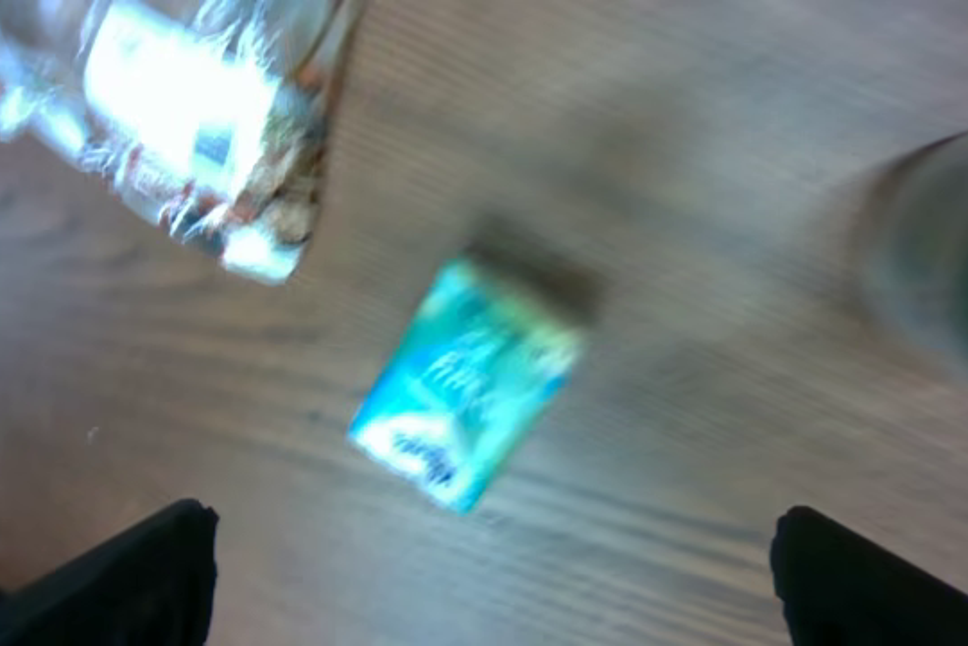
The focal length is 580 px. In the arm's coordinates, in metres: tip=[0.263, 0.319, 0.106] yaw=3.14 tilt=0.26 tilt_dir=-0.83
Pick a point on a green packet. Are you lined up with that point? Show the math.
Green packet: at (472, 377)
Going straight down, the gripper lands at: (561, 369)
Gap right in the picture ≈ -0.028 m
Gap up in the picture ≈ -0.004 m
Picture right, in the arm's axes = (cos(yaw), sin(yaw)) = (cos(3.14), sin(3.14)) = (-1.000, 0.002)
Picture up, in the arm's axes = (-sin(yaw), cos(yaw)) = (-0.002, -1.000)
Move = gap right × picture right + gap up × picture up = -0.028 × (-1.000, 0.002) + (-0.004) × (-0.002, -1.000) = (0.028, 0.004) m
Goal = tip + move = (0.263, 0.319) + (0.028, 0.004) = (0.291, 0.323) m
Distance to move = √(0.028² + 0.004²) = 0.028 m
Lined up (within 0.02 m)? 0.028 ≥ 0.02, so no
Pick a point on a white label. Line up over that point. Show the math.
White label: at (185, 96)
Going straight down, the gripper lands at: (561, 369)
Gap right in the picture ≈ -0.113 m
Gap up in the picture ≈ 0.081 m
Picture right, in the arm's axes = (cos(yaw), sin(yaw)) = (cos(3.14), sin(3.14)) = (-1.000, 0.002)
Picture up, in the arm's axes = (-sin(yaw), cos(yaw)) = (-0.002, -1.000)
Move = gap right × picture right + gap up × picture up = -0.113 × (-1.000, 0.002) + 0.081 × (-0.002, -1.000) = (0.113, -0.081) m
Goal = tip + move = (0.263, 0.319) + (0.113, -0.081) = (0.376, 0.238) m
Distance to move = √(0.113² + (-0.081)²) = 0.139 m
Lined up before moving (within 0.02 m)? 0.139 ≥ 0.02, so no
